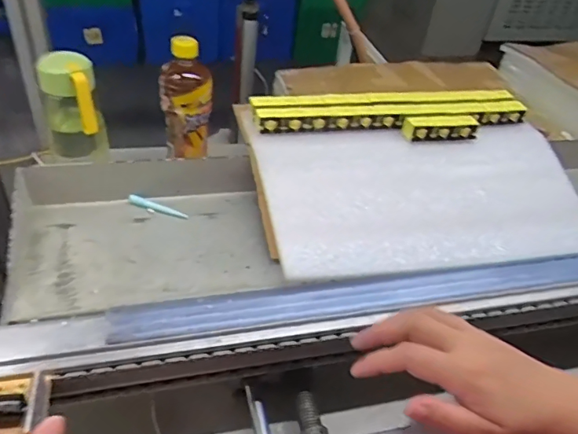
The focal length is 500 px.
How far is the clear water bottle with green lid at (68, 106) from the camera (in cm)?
66.1
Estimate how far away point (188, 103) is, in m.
0.658
